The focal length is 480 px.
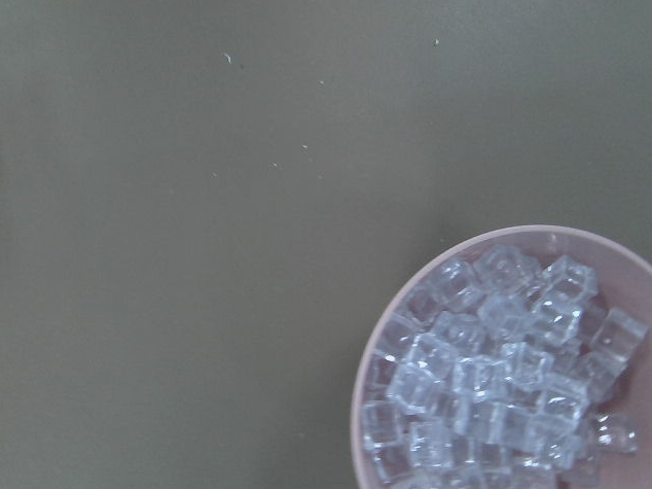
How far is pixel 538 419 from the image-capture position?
0.284 m

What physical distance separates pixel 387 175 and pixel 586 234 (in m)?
0.140

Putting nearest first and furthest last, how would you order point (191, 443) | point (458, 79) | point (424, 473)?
1. point (424, 473)
2. point (191, 443)
3. point (458, 79)

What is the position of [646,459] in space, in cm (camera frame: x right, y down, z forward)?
(19.6, 13.2, 29.0)

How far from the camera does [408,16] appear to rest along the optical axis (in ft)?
1.178

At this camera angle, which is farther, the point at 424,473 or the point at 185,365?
the point at 185,365

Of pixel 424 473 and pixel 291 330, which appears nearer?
pixel 424 473

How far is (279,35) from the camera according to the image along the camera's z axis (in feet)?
1.149

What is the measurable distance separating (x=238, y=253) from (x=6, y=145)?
176 mm

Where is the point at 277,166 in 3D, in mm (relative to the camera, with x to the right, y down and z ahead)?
(-35, -56, 344)

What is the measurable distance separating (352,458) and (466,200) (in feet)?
0.664

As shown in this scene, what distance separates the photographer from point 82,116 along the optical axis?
0.335 meters

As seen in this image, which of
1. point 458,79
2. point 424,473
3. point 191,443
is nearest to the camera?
point 424,473

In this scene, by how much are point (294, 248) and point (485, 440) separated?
172 mm

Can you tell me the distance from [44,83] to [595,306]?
392 millimetres

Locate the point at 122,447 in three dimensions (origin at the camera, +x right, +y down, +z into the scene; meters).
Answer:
(-0.137, 0.137, 0.322)

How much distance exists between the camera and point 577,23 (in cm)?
36.9

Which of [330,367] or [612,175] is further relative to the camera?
[612,175]

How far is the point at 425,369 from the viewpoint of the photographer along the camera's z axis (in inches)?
10.76

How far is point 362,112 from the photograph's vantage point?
35.1cm

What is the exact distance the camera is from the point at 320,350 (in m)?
0.337

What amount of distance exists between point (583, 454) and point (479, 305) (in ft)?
0.386

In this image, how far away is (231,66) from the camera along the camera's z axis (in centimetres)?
34.6
